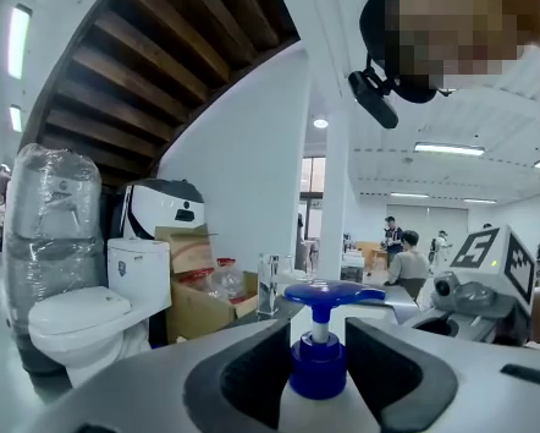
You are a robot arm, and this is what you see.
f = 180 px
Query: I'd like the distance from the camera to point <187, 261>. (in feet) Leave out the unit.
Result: 3.4
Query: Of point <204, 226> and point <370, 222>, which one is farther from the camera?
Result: point <370, 222>
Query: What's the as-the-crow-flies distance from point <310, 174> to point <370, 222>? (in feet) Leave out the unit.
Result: 6.9
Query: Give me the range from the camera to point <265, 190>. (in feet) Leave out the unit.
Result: 4.5
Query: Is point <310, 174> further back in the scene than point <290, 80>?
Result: Yes
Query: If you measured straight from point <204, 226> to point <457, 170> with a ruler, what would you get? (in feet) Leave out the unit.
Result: 16.6
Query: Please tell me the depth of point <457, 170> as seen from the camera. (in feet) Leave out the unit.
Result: 9.2
